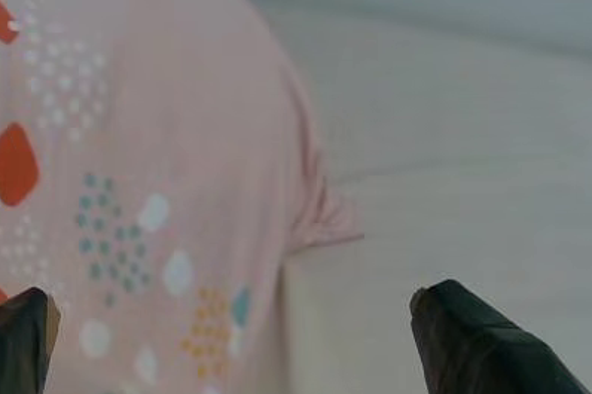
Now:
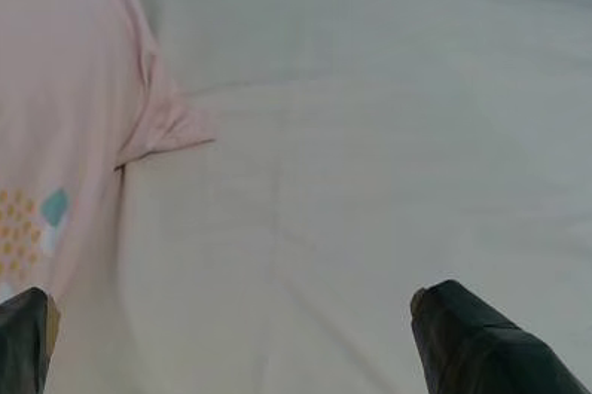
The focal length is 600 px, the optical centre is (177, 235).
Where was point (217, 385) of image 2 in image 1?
out of view
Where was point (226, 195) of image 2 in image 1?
[387, 291]
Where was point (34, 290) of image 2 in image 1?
on the gripper
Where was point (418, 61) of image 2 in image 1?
[565, 154]
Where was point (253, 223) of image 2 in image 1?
hidden
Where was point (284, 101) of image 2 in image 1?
[431, 193]
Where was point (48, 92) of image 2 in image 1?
[231, 182]
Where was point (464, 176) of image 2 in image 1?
out of view
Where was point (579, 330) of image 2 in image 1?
out of view
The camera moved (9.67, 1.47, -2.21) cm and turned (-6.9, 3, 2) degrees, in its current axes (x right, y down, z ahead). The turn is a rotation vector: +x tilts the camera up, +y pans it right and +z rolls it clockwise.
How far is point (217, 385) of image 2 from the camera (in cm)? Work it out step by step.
In image 1: out of view, so can't triangulate
Estimated depth ~ 39.0 cm
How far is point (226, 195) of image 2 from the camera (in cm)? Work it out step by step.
In image 1: (387, 291)
Lens distortion: small
Without the rotation = (387, 291) rotated by (6.9, -3, -2) degrees = (352, 212)
Parallax in x = 352 - 226 = 126 px
Pixels from centre = 352 - 177 = 175 px
Depth = (focal length * move right - pixels from centre * move ahead) / parallax = (600 * 9.67 - 175 * (-2.21)) / 126 = (5802 - (-386.75)) / 126 = 6188.75 / 126 = 49.1 cm
